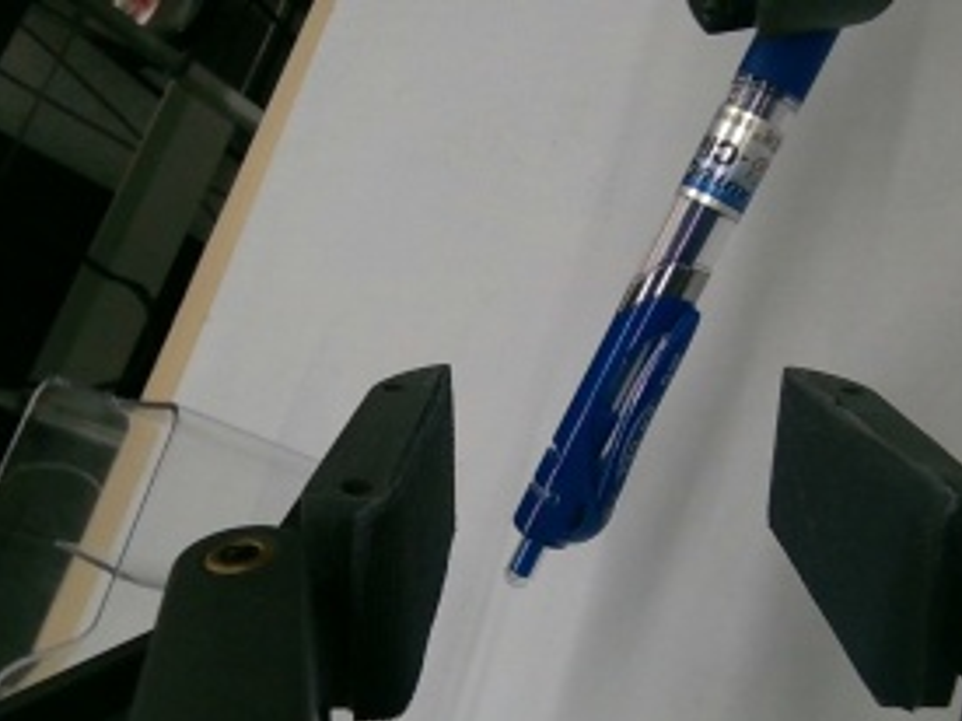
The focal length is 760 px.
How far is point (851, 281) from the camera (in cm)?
18.3
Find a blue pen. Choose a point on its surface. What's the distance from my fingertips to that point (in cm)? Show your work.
Where the fingertips would meet: at (636, 463), depth ≈ 11.2 cm
Blue pen: at (564, 512), depth ≈ 13.2 cm
Forward = object depth - fingertip depth = 13.2 - 11.2 = 2.0 cm
Right of the fingertips ≈ -1.0 cm
Down from the fingertips ≈ 1.0 cm
Straight-line distance = √(forward² + right² + down²) = √(2.0² + (-1.0)² + 1.0²) = 2.4 cm
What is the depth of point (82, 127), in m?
1.530
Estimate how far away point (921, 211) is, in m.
0.178
